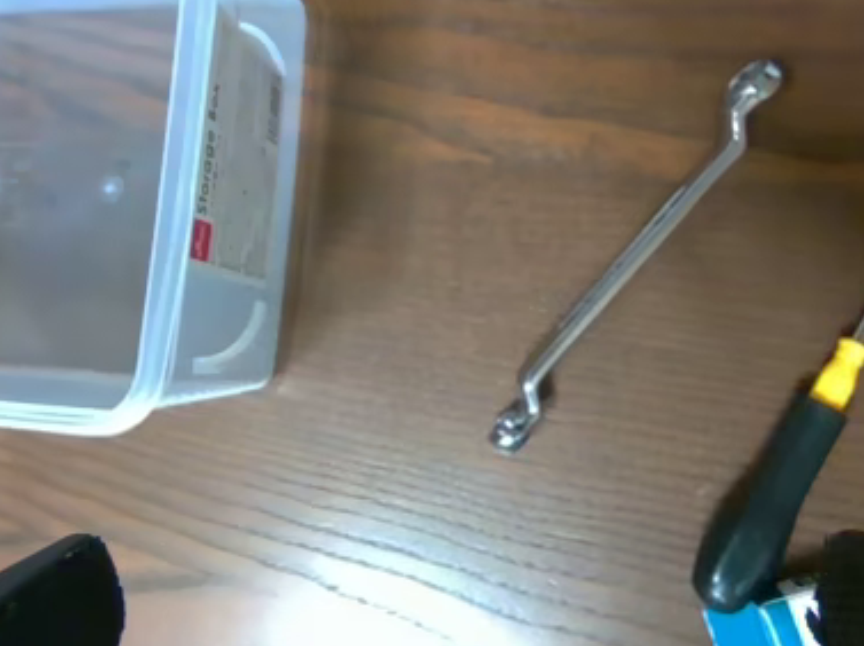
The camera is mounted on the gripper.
how much do i slide the jaws over and up or down so they're lined up on the silver wrench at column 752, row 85

Right: 0.105 meters, up: 0.038 meters.

Align with the screwdriver: left or right?

Right.

How far ahead, along the approach direction, is the screwdriver from the gripper fingers?

0.118 meters.

How far in the gripper's pointing direction does the silver wrench lie beyond the fingertips?

0.203 meters.

